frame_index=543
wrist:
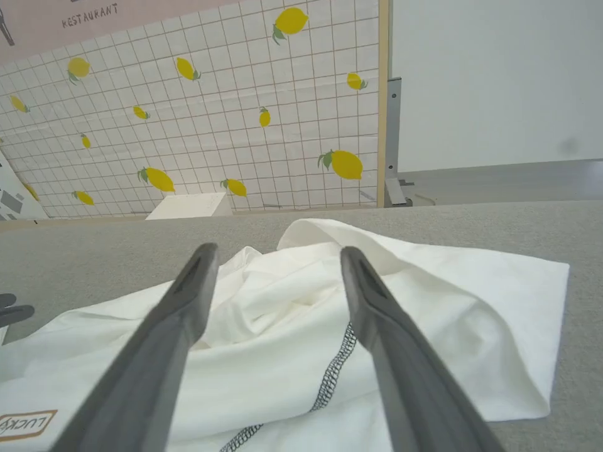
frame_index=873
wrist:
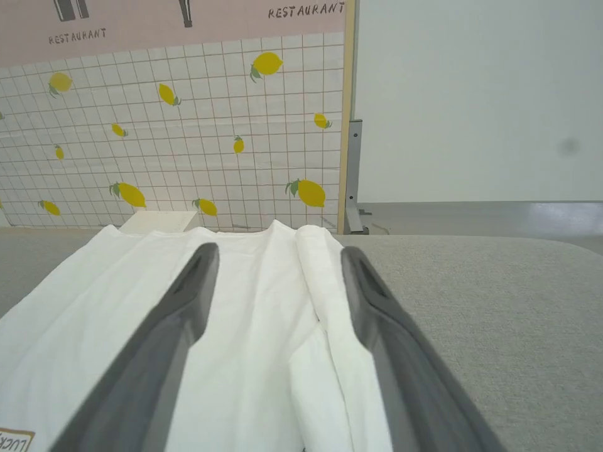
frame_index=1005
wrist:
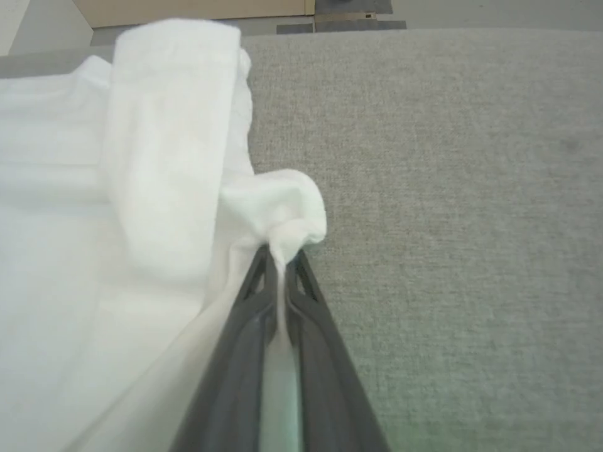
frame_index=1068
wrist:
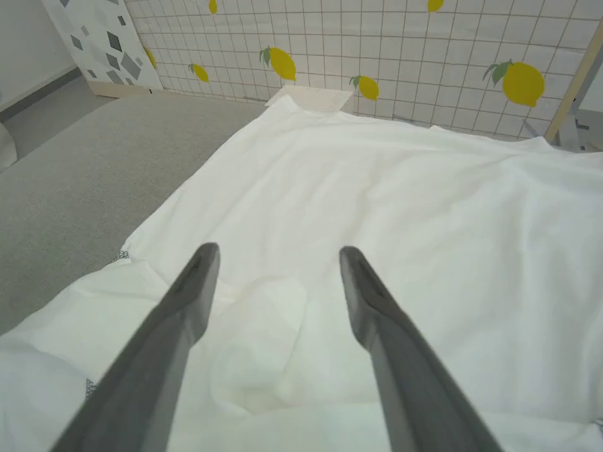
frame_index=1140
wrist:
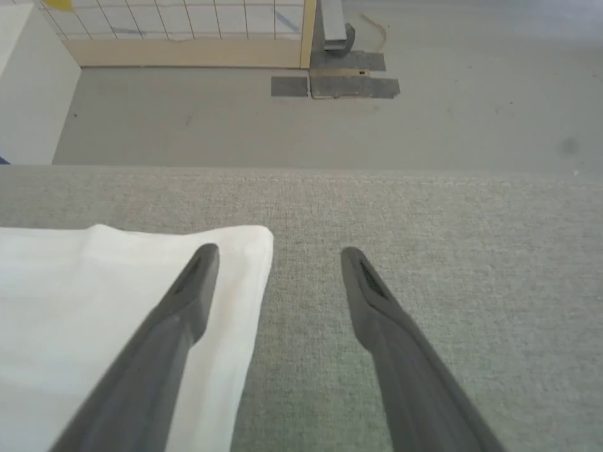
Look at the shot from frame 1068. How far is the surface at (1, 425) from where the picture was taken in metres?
About 0.171 meters

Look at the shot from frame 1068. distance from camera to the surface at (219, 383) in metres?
About 0.174 meters

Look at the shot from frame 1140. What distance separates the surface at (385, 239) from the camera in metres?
About 0.144 meters

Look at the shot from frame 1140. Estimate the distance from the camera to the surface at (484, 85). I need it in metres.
About 0.647 meters

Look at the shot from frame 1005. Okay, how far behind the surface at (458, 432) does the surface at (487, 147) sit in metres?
About 0.035 meters

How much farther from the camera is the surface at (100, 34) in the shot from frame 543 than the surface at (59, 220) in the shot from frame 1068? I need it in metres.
0.438 meters

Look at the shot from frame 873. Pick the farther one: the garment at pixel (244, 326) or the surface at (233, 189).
The surface at (233, 189)

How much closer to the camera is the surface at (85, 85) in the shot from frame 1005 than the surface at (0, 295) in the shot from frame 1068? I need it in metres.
0.088 meters

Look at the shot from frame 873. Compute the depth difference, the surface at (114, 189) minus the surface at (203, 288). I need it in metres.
About 0.886 meters

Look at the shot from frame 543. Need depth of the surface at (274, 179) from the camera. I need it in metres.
About 0.920 meters

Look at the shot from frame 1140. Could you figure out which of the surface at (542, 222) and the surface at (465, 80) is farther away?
The surface at (465, 80)

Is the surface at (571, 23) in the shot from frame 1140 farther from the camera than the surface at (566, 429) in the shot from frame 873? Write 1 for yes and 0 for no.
1

